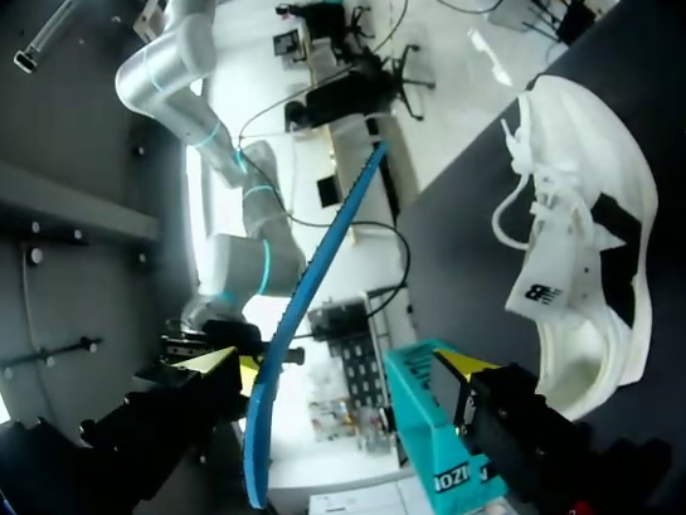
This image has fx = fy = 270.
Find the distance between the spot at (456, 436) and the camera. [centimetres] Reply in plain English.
The range from the camera to the spot at (456, 436) is 30.0 centimetres.
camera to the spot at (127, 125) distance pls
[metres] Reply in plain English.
Seen from the camera, the spot at (127, 125) lies at a depth of 2.362 metres.
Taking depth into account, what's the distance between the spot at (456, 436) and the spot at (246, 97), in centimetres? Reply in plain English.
From the spot at (456, 436) to the spot at (246, 97) it is 427.2 centimetres.
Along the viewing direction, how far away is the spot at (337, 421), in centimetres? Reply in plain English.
The spot at (337, 421) appears at a camera distance of 309.1 centimetres.
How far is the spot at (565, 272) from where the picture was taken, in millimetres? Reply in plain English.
The spot at (565, 272) lies at roughly 126 millimetres from the camera.
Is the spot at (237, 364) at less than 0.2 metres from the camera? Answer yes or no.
Yes.
